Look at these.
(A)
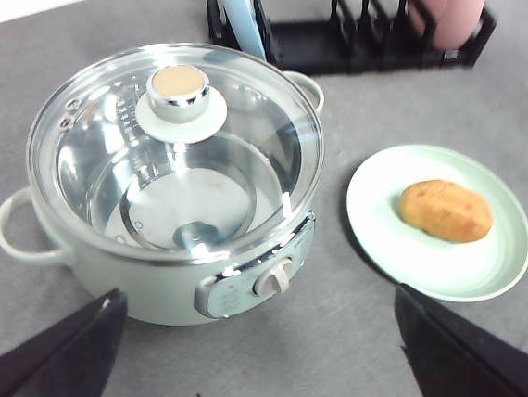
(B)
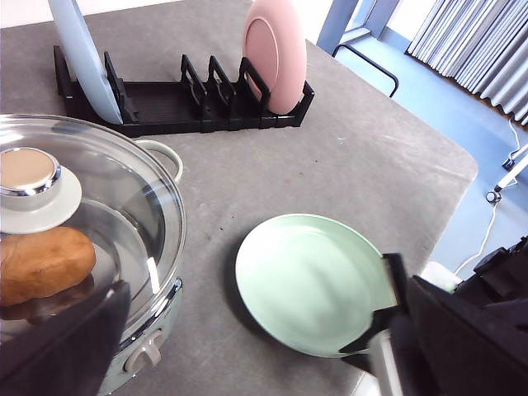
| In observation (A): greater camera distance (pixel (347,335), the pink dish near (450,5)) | The pink dish near (450,5). |
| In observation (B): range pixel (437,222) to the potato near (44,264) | 609 mm. |
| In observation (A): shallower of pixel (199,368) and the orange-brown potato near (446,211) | Pixel (199,368). |
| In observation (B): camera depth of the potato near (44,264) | 320 mm. |
